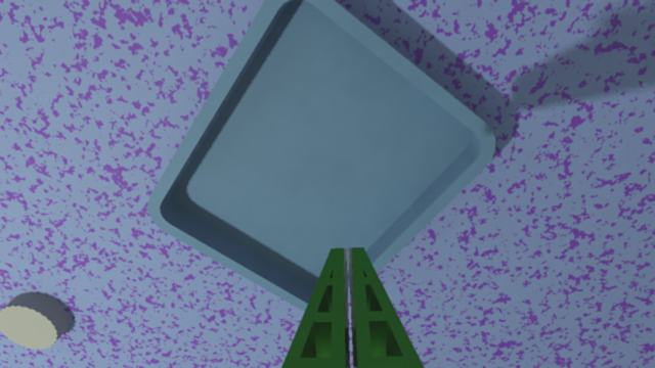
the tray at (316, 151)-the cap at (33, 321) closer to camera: The tray
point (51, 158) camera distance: 247 mm
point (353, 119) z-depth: 222 mm
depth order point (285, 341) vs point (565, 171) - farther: Point (285, 341)
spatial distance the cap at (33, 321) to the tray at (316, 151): 254 mm
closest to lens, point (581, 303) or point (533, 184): Point (533, 184)
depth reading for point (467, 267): 268 mm
